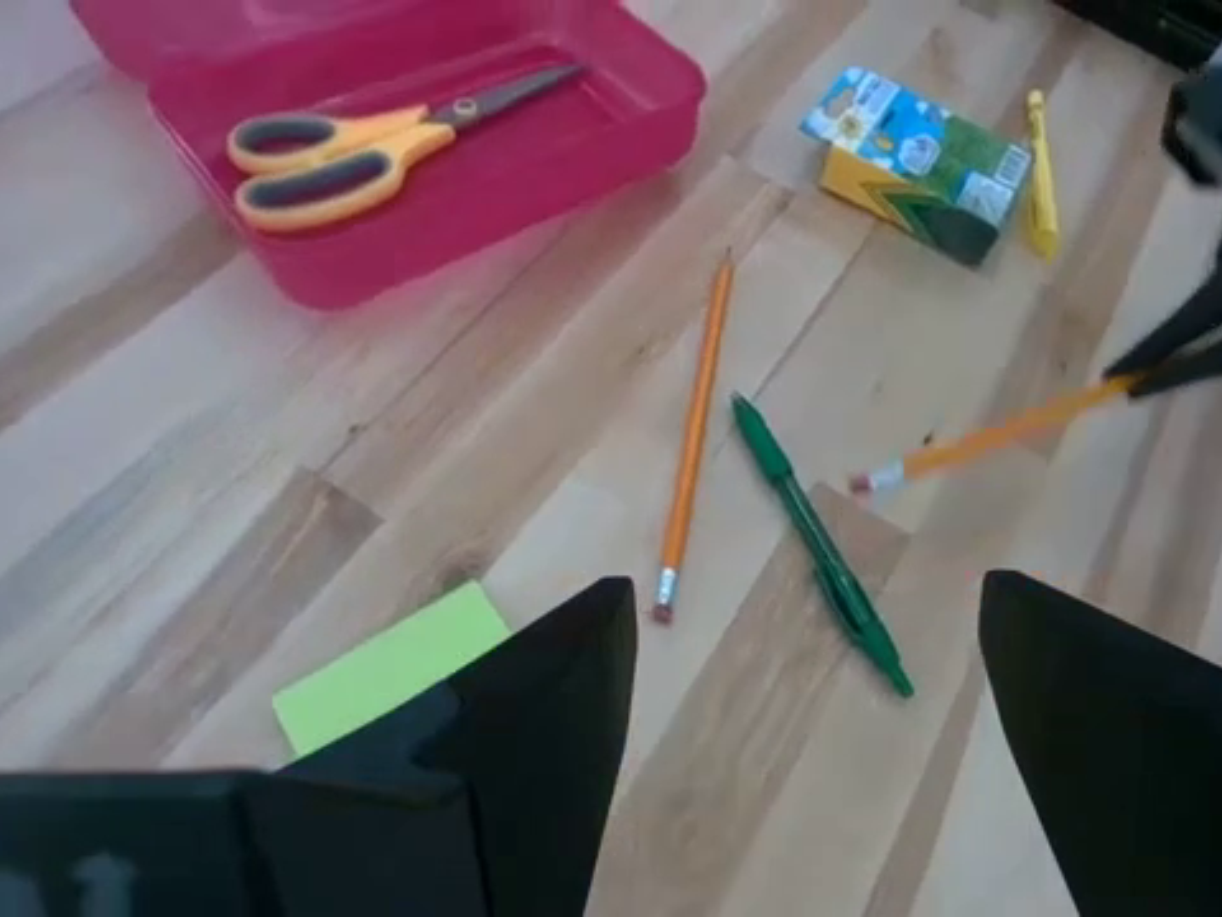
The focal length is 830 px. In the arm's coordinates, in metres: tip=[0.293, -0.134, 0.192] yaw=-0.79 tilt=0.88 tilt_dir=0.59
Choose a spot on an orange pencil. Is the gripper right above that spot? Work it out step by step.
Orange pencil: at (678, 526)
Where the gripper would land: (623, 808)
Offset right in the picture ≈ 0.014 m
Offset up in the picture ≈ 0.107 m
Picture right, in the arm's axes = (cos(yaw), sin(yaw)) = (cos(-0.79), sin(-0.79)) = (0.704, -0.710)
Picture up, in the arm's axes = (-sin(yaw), cos(yaw)) = (0.710, 0.704)
Move = offset right * picture right + offset up * picture up = 0.014 * (0.704, -0.710) + 0.107 * (0.710, 0.704) = (0.086, 0.065) m
Target = tip + move = (0.293, -0.134) + (0.086, 0.065) = (0.379, -0.069) m
Length of the move = sqrt(0.086^2 + 0.065^2) = 0.108 m
Lined up (within 0.02 m)? 0.108 >= 0.02, so no
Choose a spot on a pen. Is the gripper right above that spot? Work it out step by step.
Pen: at (841, 589)
Where the gripper would land: (623, 808)
Offset right in the picture ≈ 0.081 m
Offset up in the picture ≈ 0.083 m
Picture right, in the arm's axes = (cos(yaw), sin(yaw)) = (cos(-0.79), sin(-0.79)) = (0.704, -0.710)
Picture up, in the arm's axes = (-sin(yaw), cos(yaw)) = (0.710, 0.704)
Move = offset right * picture right + offset up * picture up = 0.081 * (0.704, -0.710) + 0.083 * (0.710, 0.704) = (0.116, 0.001) m
Target = tip + move = (0.293, -0.134) + (0.116, 0.001) = (0.409, -0.133) m
Length of the move = sqrt(0.116^2 + 0.001^2) = 0.116 m
Lined up (within 0.02 m)? 0.116 >= 0.02, so no
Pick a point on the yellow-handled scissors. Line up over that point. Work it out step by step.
Yellow-handled scissors: at (327, 164)
Where the gripper would land: (623, 808)
Offset right in the picture ≈ -0.155 m
Offset up in the picture ≈ 0.267 m
Picture right, in the arm's axes = (cos(yaw), sin(yaw)) = (cos(-0.79), sin(-0.79)) = (0.704, -0.710)
Picture up, in the arm's axes = (-sin(yaw), cos(yaw)) = (0.710, 0.704)
Move = offset right * picture right + offset up * picture up = -0.155 * (0.704, -0.710) + 0.267 * (0.710, 0.704) = (0.080, 0.298) m
Target = tip + move = (0.293, -0.134) + (0.080, 0.298) = (0.373, 0.164) m
Length of the move = sqrt(0.080^2 + 0.298^2) = 0.309 m
Lined up before moving (within 0.02 m)? 0.309 >= 0.02, so no
